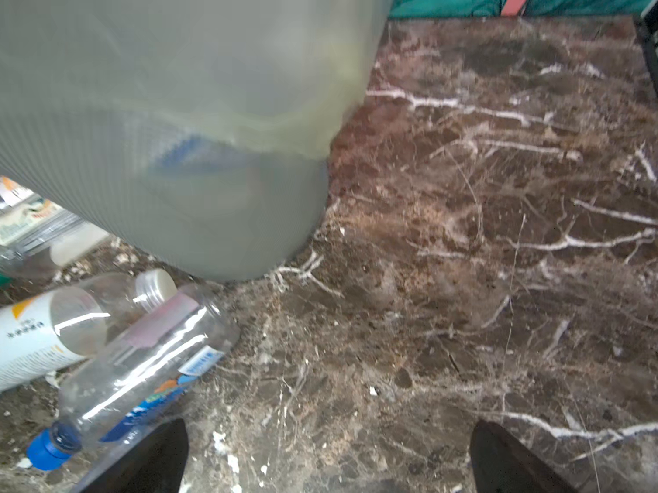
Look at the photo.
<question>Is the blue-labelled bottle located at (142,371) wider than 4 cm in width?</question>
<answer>yes</answer>
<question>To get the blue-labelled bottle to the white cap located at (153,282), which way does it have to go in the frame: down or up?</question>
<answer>up</answer>
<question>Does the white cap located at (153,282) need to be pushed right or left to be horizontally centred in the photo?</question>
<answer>right</answer>
